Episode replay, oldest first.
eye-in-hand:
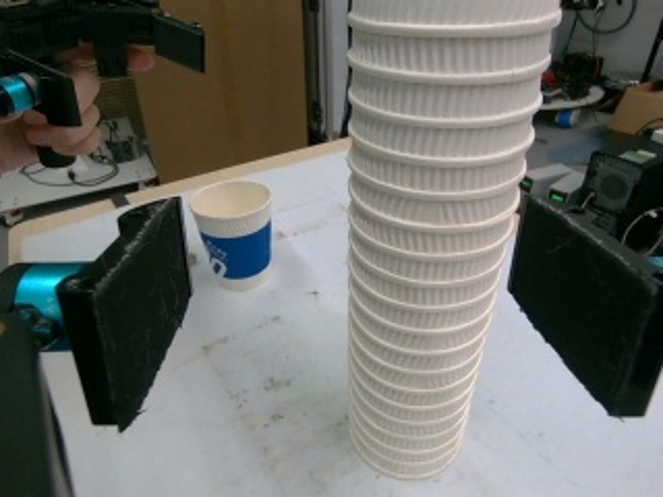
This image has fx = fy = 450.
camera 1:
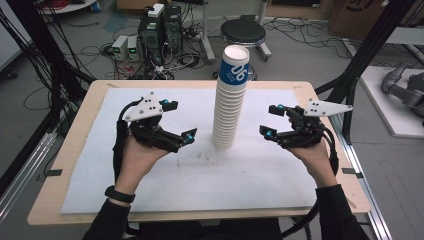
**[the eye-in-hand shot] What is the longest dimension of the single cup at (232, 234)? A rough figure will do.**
105 mm

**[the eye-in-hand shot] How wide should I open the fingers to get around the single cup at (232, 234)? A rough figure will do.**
64 mm

